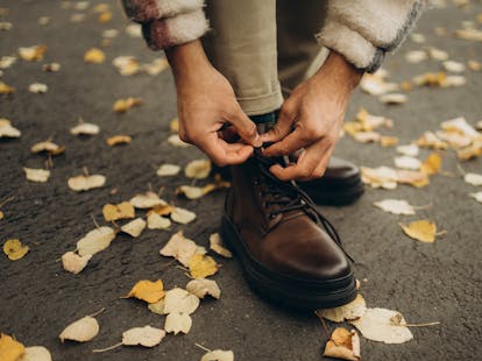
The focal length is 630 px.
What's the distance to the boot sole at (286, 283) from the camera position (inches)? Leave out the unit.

27.4

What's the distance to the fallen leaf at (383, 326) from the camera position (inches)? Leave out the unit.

27.3

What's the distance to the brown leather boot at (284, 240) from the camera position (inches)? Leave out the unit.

28.2

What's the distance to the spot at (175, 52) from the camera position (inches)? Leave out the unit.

25.1

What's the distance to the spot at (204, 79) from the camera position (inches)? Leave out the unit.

25.2

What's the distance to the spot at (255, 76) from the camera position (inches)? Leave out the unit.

27.5

